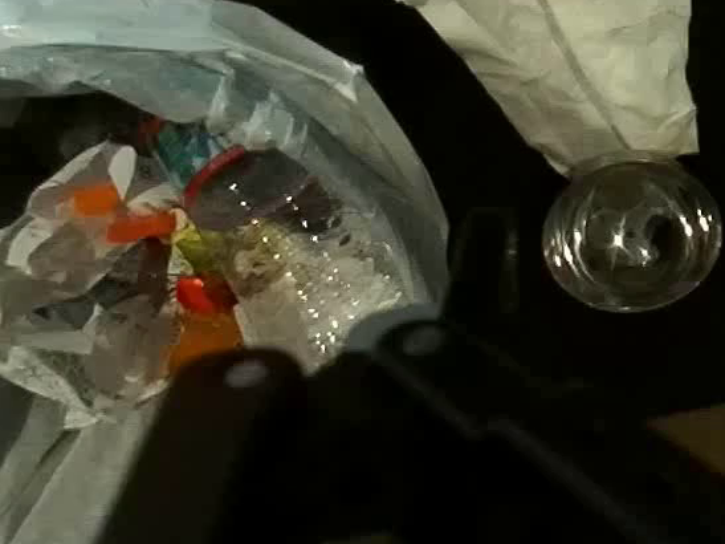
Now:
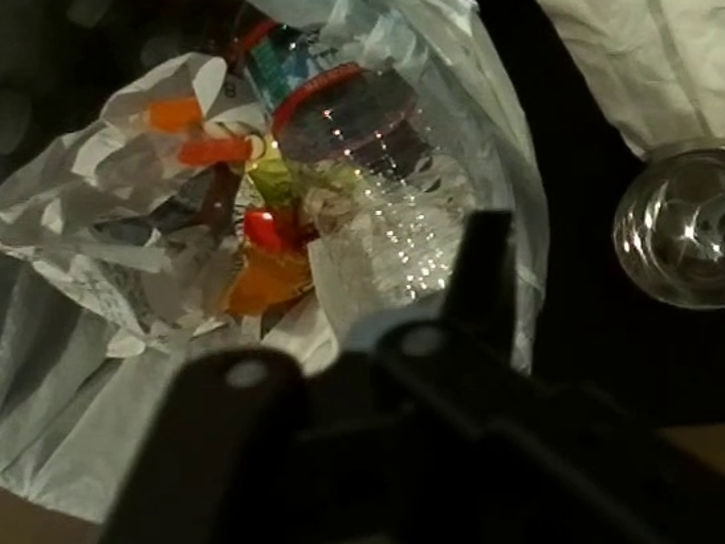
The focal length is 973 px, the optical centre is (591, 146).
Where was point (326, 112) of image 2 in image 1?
[232, 185]
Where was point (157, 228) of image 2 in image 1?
[98, 304]
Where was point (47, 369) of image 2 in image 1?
[6, 449]
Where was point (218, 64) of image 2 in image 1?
[128, 152]
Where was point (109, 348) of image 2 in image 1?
[66, 420]
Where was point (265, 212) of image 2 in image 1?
[196, 279]
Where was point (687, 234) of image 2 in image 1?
[616, 242]
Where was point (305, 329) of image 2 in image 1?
hidden
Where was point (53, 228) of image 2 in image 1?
out of view
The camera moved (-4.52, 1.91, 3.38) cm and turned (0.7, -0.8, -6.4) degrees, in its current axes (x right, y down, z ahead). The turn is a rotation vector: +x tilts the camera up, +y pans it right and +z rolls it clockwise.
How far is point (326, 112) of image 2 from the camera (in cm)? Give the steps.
Same point in image 1: (232, 185)
Lens distortion: small
Corrected for the turn = (232, 185) rotated by (-0.7, 0.8, 6.4) degrees = (244, 157)
Disparity in x = 244 - 326 = -82 px
Pixels from centre = 244 - 591 = -347 px
Depth = (focal length × move right - pixels from centre × move ahead) / disparity = (973 × (-4.52) - (-347) × 3.38) / (-82) = (-4397.96 - (-1172.86)) / (-82) = -3225.1 / (-82) = 39.3 cm
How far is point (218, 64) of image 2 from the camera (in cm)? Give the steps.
Same point in image 1: (128, 152)
Lens distortion: small
Corrected for the turn = (128, 152) rotated by (-0.7, 0.8, 6.4) degrees = (146, 113)
Disparity in x = 146 - 218 = -72 px
Pixels from centre = 146 - 591 = -445 px
Depth = (focal length × move right - pixels from centre × move ahead) / disparity = (973 × (-4.52) - (-445) × 3.38) / (-72) = (-4397.96 - (-1504.1)) / (-72) = -2893.86 / (-72) = 40.2 cm
